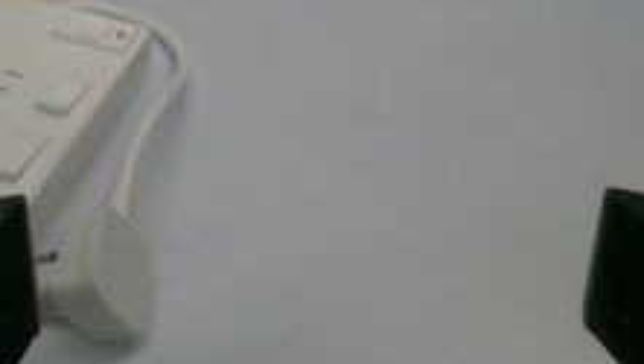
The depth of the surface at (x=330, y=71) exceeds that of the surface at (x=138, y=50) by 0.076 m.
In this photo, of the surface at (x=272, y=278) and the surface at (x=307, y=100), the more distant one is the surface at (x=307, y=100).
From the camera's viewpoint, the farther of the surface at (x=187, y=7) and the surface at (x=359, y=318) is the surface at (x=187, y=7).
